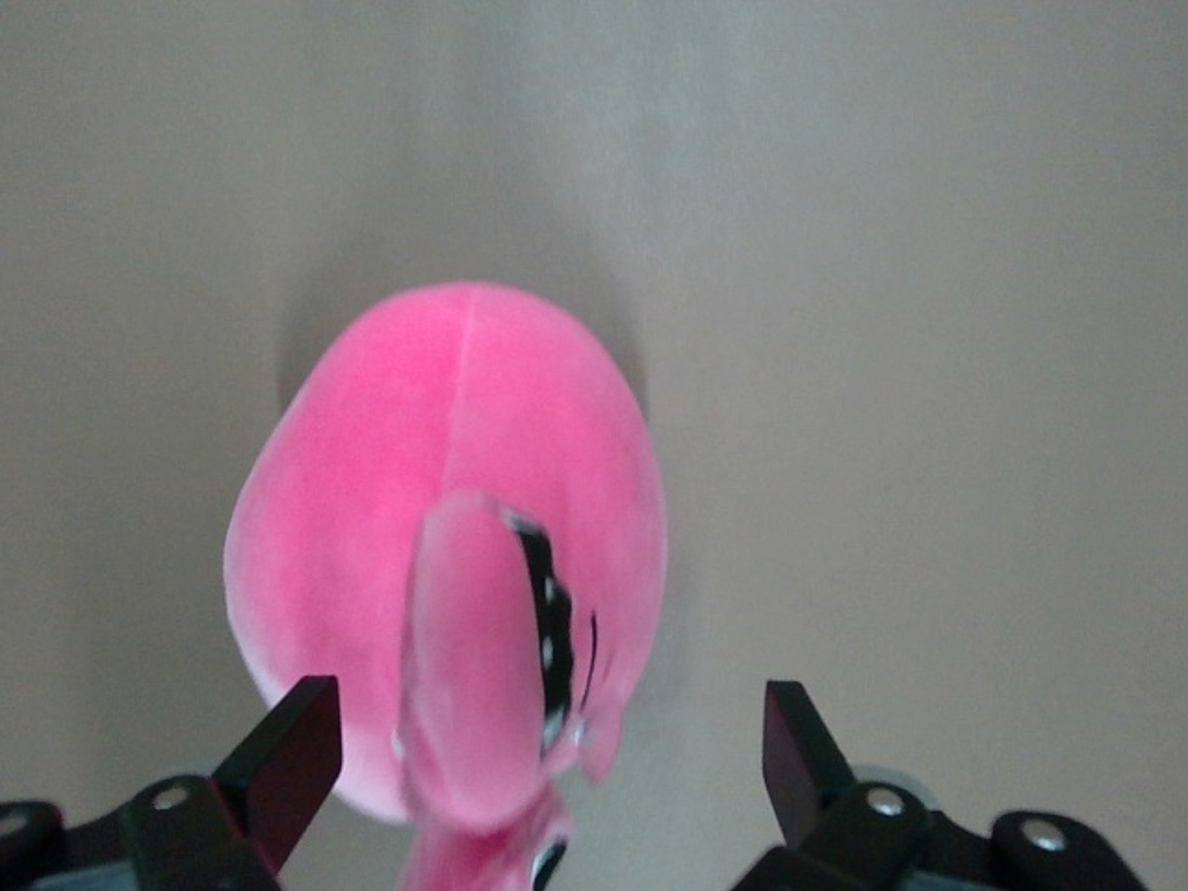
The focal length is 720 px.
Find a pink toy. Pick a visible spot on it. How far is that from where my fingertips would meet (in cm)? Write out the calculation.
Where the fingertips would meet: at (554, 725), depth ≈ 16.4 cm
Pink toy: at (448, 542), depth ≈ 16.5 cm
Forward = object depth − fingertip depth = 16.5 − 16.4 = 0.1 cm
Right of the fingertips ≈ -2.4 cm
Down from the fingertips ≈ -4.2 cm
Distance = √(forward² + right² + down²) = √(0.1² + (-2.4)² + (-4.2)²) = 4.8 cm
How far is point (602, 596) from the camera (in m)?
0.197
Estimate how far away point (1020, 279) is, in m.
0.288
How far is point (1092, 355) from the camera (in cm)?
29.6
